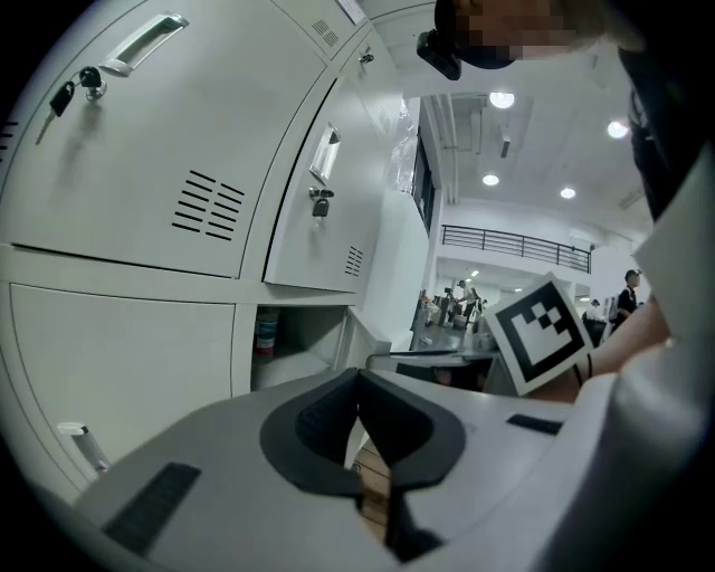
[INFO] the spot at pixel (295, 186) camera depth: 202 mm
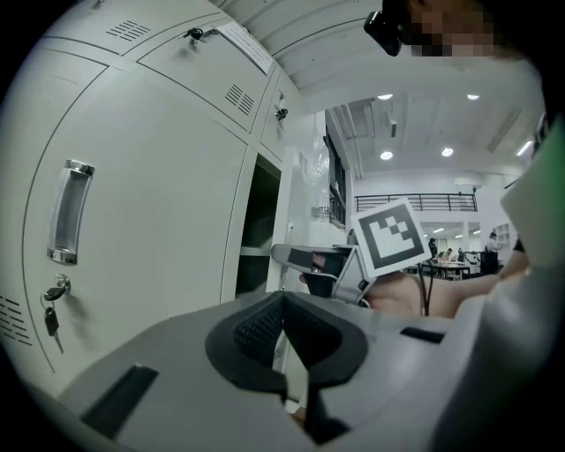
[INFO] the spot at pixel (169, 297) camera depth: 136 mm
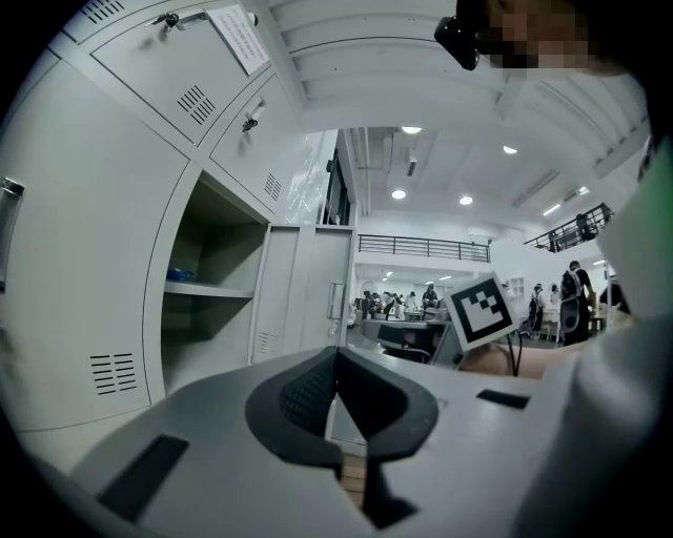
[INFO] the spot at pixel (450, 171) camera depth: 4023 mm
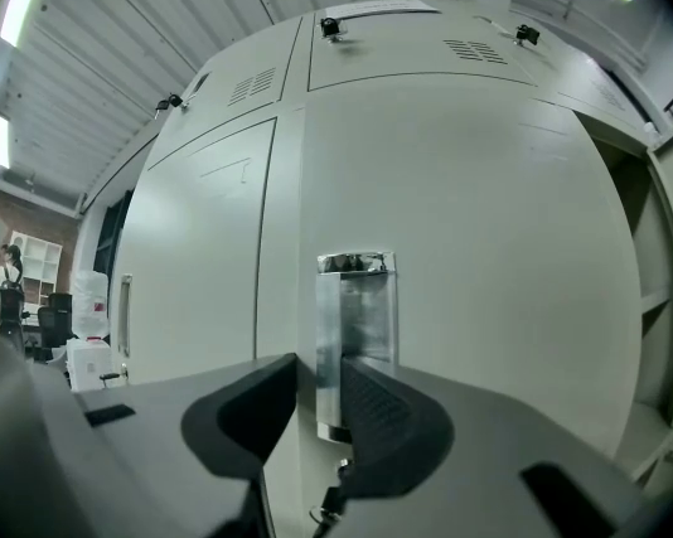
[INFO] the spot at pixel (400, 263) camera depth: 104 mm
